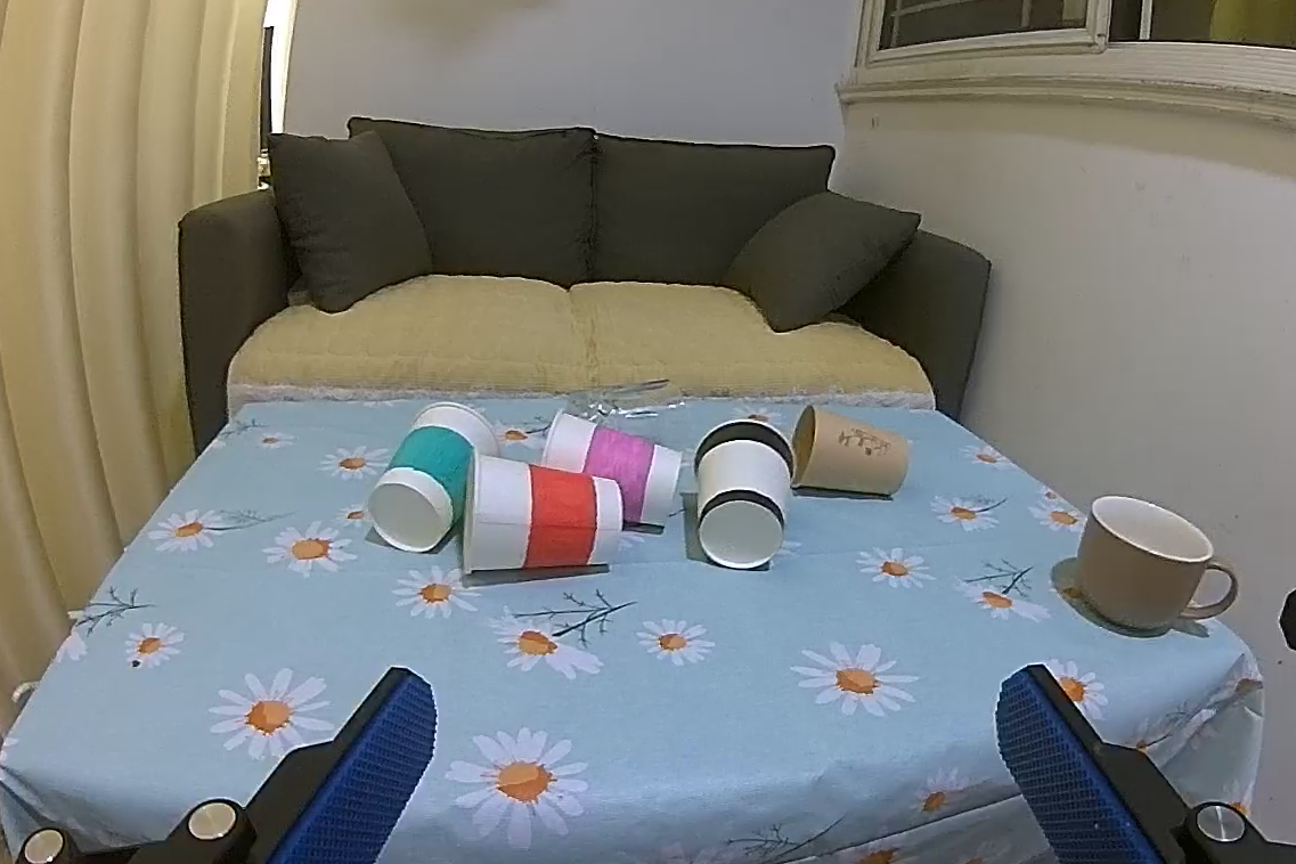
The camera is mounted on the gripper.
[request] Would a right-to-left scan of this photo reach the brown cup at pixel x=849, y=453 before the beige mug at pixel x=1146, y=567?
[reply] no
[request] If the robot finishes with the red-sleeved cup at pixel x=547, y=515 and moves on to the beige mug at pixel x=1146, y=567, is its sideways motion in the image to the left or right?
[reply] right
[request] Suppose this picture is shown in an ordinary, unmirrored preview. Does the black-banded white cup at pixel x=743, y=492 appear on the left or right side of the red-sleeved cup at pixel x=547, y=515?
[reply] right
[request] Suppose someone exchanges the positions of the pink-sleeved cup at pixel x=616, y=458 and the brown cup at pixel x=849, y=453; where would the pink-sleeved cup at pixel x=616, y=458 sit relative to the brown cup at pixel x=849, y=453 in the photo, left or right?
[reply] right
